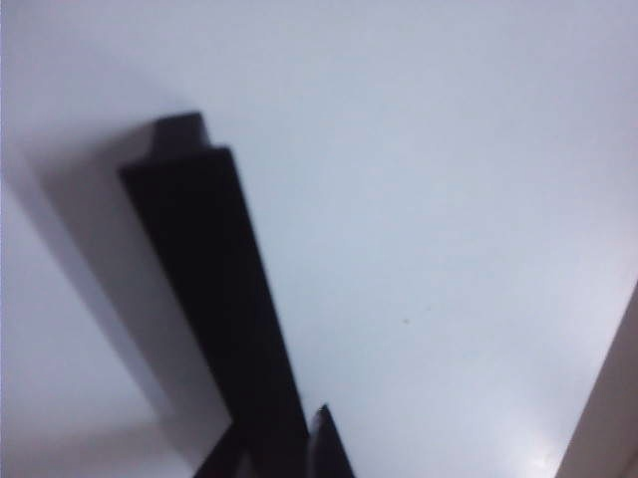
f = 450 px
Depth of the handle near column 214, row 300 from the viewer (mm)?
69 millimetres
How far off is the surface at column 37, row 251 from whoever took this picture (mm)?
75 millimetres
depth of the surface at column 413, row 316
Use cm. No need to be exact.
10 centimetres
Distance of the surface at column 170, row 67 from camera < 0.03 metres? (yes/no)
No
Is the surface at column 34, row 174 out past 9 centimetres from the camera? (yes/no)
No
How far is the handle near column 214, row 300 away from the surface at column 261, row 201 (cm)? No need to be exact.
2 centimetres
